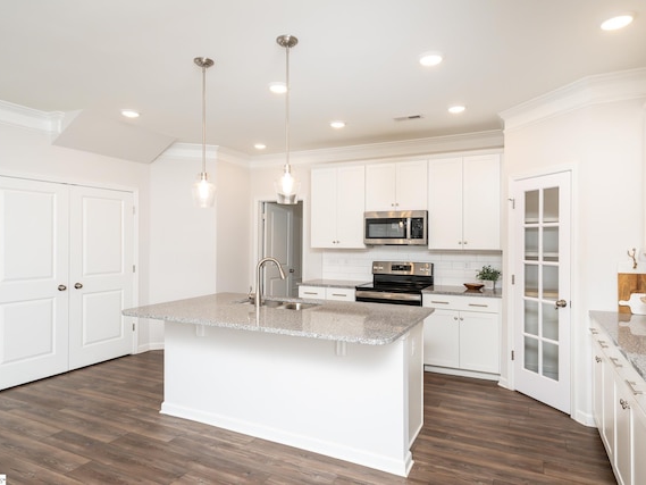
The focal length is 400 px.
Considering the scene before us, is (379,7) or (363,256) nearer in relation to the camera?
(379,7)

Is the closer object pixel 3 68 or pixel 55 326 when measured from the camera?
pixel 3 68

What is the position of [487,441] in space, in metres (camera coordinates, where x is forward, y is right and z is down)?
(2.75, 1.15, 1.38)

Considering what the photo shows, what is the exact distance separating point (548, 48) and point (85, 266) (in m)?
4.79

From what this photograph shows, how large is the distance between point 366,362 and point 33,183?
12.3 ft

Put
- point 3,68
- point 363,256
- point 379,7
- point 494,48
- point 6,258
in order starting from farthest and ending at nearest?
point 363,256
point 6,258
point 3,68
point 494,48
point 379,7

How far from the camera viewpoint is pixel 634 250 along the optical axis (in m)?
2.88

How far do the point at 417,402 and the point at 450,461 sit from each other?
43cm

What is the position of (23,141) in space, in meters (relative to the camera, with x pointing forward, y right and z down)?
(3.99, -2.90, -0.98)

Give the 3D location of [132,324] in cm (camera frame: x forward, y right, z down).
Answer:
(503, -235, 101)

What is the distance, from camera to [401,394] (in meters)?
2.39

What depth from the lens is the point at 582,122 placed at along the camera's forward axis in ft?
9.99

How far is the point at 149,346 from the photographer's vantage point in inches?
207

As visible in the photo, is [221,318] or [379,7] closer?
[379,7]

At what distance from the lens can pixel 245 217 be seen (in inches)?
232

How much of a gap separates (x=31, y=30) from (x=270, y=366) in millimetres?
2569

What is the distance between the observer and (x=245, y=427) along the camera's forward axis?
293 centimetres

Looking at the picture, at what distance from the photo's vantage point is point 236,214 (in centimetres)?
568

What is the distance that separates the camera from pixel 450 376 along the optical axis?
4.17 metres

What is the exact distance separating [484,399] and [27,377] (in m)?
4.37

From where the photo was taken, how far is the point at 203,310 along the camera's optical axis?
9.37 ft

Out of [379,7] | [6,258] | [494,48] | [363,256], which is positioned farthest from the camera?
[363,256]

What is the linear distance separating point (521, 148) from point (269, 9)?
257 centimetres
